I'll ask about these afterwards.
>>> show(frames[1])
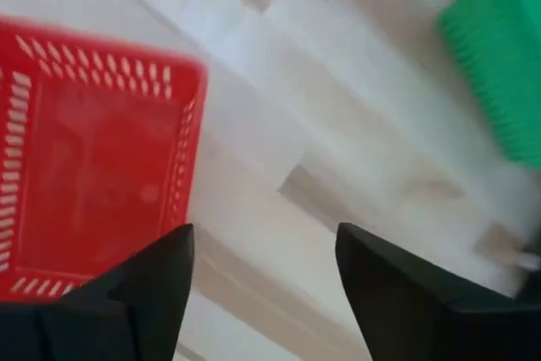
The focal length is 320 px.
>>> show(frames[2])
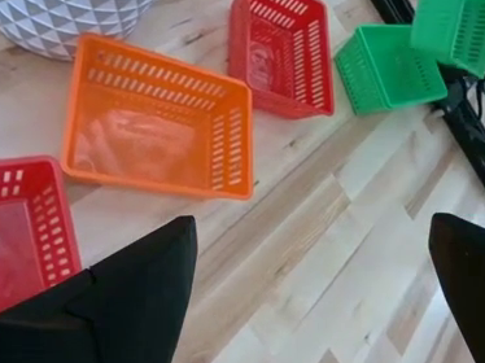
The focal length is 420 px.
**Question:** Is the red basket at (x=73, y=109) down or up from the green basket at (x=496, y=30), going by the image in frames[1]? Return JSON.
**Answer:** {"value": "down"}

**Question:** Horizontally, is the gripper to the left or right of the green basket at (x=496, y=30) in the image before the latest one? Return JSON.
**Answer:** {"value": "left"}

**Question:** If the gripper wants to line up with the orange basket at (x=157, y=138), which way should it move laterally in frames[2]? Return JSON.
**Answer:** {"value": "left"}

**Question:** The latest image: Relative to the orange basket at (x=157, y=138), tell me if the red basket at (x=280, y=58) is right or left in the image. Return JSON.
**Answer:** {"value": "right"}

